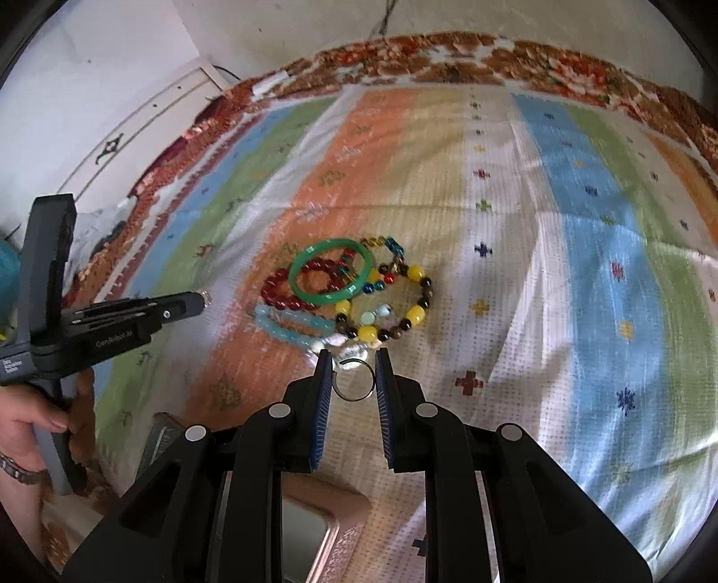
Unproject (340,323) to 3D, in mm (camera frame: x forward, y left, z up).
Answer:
(214, 15, -25)

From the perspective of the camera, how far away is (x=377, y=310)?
0.218 meters

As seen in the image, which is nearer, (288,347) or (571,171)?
(288,347)

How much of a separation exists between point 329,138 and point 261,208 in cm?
18.2

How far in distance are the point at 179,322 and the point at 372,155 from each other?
32.5 cm

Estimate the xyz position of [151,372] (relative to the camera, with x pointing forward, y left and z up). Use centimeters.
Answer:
(23.7, 23.4, -9.1)

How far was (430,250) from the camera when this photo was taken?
23.8 cm

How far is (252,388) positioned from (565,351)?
9.86 inches

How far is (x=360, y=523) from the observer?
12.0 cm

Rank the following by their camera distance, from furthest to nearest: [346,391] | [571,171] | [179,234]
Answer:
[179,234] → [571,171] → [346,391]

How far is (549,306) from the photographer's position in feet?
0.587

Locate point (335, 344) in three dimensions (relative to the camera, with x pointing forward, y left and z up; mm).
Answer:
(208, 18, -40)

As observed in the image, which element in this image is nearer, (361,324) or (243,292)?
(361,324)

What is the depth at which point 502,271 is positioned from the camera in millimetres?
207

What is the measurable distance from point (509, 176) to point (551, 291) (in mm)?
155

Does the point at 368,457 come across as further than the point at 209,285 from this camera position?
No

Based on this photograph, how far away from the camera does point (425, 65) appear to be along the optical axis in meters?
0.535

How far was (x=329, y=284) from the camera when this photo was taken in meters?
0.245

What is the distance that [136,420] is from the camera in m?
0.207

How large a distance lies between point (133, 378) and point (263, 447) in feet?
1.038

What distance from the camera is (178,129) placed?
2.525 feet

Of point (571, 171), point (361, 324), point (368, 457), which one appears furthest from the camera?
point (571, 171)

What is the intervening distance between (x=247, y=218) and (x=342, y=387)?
26.1 centimetres
